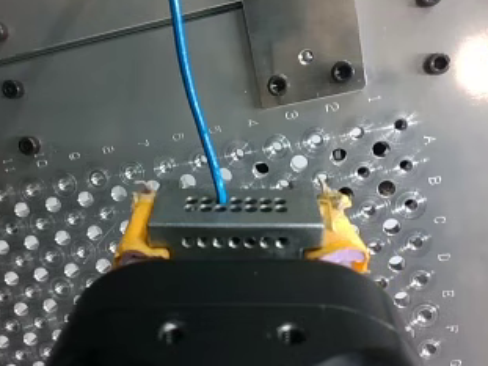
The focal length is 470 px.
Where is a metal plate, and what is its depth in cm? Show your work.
Position in the image: (303, 32)
Edge pixels: (251, 48), (358, 33)
Size in pixels = sqrt((358 - 251)**2 + (48 - 33)**2) = 108 px
Real size ~ 5.4 cm
Depth = focal length * real size / size in pixels = 470 * 5.4 / 108 = 23.5 cm
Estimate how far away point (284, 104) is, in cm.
24.9
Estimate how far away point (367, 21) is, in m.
0.24
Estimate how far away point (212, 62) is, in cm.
25.7
